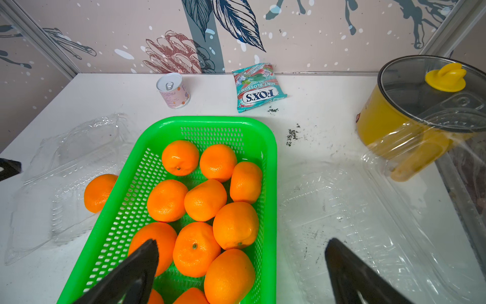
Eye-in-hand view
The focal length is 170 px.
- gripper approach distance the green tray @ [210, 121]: 27 centimetres
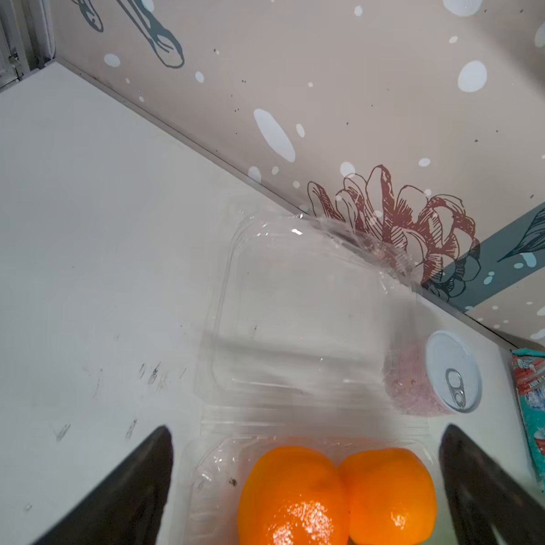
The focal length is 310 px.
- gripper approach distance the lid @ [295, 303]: 21 centimetres
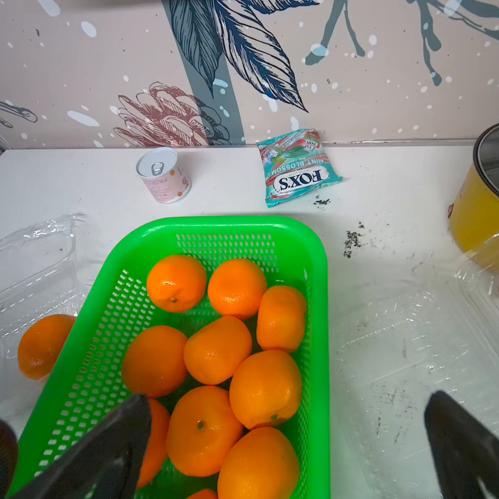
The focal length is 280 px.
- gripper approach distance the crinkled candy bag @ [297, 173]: 43 centimetres
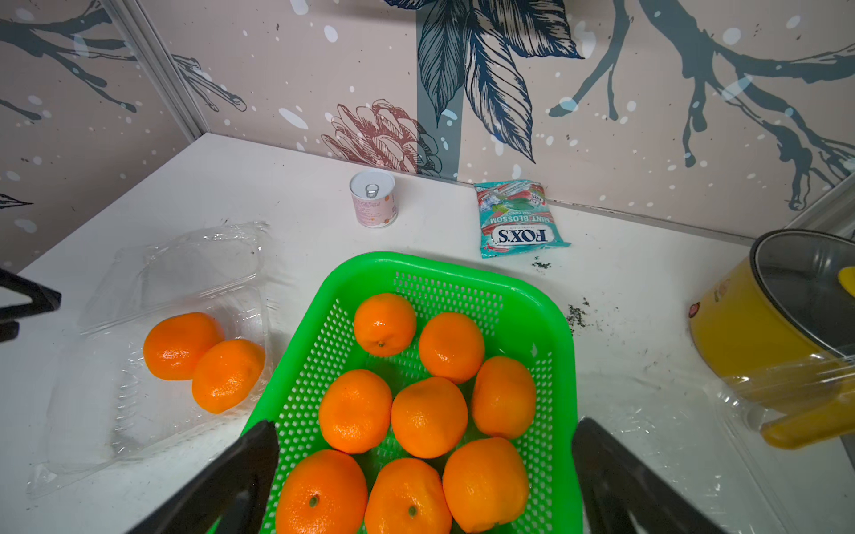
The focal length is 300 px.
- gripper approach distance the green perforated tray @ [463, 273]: 24 centimetres
